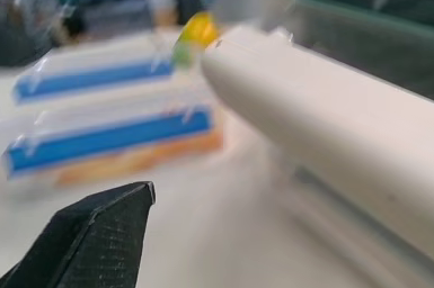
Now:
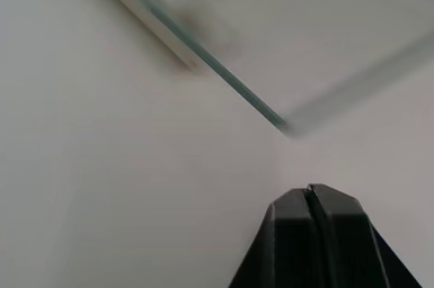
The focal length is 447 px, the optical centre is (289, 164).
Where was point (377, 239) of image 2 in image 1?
on the gripper
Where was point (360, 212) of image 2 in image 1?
on the gripper
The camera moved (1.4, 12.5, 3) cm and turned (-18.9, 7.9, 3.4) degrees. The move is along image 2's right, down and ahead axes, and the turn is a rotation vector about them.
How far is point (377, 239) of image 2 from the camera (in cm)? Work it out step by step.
Match in image 1: it moves with the camera, so can't triangulate
Depth by eye ≈ 7.5 cm
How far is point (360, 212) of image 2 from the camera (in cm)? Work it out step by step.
Match in image 1: it moves with the camera, so can't triangulate
Depth by eye ≈ 7.7 cm
